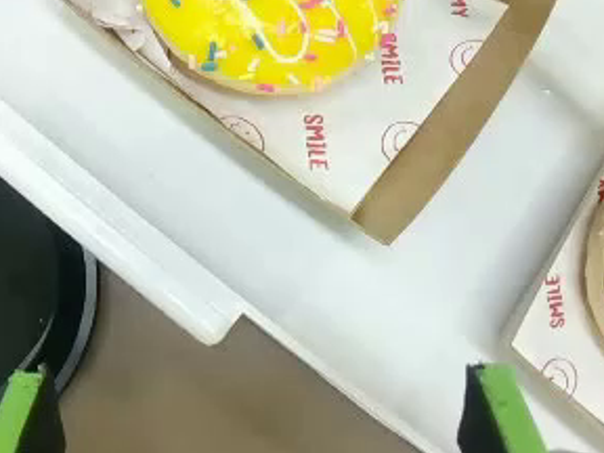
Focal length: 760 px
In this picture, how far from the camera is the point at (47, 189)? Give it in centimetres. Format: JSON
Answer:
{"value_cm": 20.8}
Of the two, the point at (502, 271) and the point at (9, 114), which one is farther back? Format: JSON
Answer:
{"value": "point at (502, 271)"}
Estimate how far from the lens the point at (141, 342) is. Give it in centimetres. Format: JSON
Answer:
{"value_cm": 23.9}
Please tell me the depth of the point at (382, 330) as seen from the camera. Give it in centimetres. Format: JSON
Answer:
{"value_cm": 23.3}
